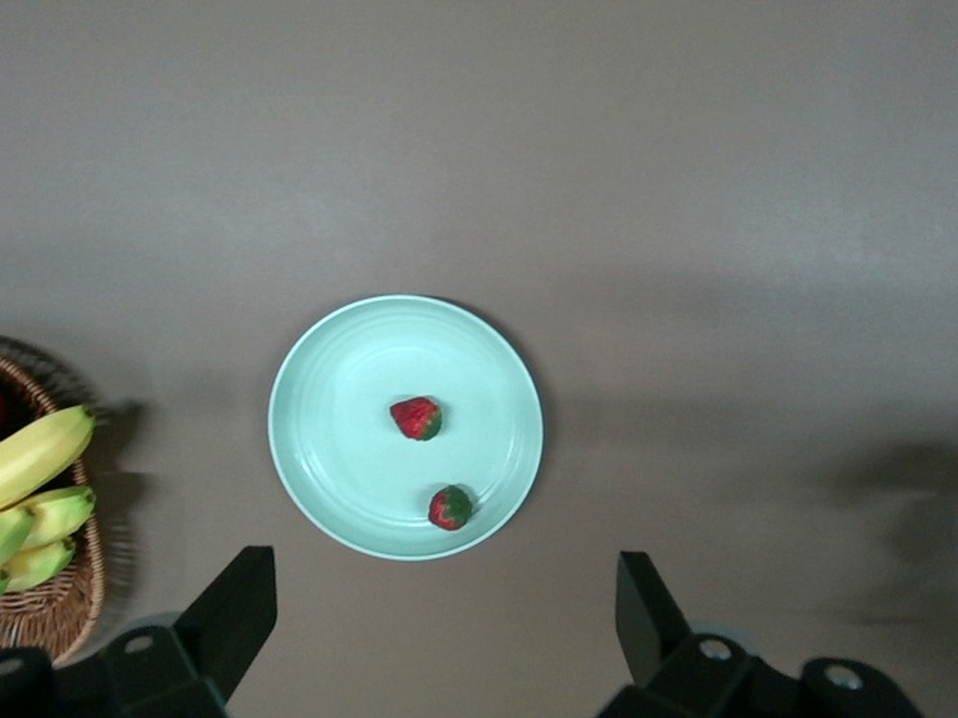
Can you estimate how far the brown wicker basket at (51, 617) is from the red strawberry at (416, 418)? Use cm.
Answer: The distance is about 36cm.
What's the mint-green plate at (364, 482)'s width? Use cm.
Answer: I'd say 20cm.
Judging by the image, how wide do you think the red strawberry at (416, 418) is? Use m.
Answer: 0.03m or so.
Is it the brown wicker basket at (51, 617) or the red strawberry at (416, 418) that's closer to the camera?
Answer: Should be the red strawberry.
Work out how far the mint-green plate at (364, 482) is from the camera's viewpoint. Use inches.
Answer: Looks like 18in.
